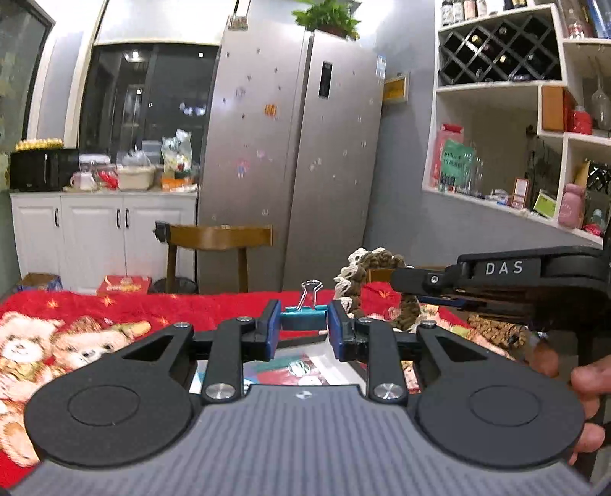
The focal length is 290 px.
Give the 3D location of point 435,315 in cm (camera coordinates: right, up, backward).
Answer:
(27.4, -16.0, -54.8)

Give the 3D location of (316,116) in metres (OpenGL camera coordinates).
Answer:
(0.054, 0.617, -1.339)

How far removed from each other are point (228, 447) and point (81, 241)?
6.148ft

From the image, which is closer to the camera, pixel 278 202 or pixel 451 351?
pixel 451 351

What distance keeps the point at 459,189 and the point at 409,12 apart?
118.5 centimetres

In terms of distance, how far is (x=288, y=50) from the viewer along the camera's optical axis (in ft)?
3.87

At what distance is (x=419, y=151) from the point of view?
1323 millimetres

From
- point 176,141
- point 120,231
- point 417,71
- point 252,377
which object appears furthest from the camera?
point 176,141

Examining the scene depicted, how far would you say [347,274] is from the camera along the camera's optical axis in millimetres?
211

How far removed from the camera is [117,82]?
1527 mm

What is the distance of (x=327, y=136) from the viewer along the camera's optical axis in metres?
1.39

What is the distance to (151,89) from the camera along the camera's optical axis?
5.385 feet

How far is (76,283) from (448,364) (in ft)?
6.67

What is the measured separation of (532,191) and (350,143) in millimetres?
946

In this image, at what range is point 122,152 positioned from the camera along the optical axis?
1.69 meters

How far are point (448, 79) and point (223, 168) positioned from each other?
1.17m

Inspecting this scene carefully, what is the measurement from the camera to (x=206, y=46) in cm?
167.2

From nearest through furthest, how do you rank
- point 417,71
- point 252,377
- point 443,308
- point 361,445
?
point 361,445, point 252,377, point 443,308, point 417,71

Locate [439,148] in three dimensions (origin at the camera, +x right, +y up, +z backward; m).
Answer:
(0.637, 0.436, -1.206)

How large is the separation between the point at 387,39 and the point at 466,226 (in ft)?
4.32

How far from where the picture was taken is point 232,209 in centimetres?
132.5

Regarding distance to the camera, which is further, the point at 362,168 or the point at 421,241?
the point at 362,168

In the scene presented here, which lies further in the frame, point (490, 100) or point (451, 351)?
point (490, 100)
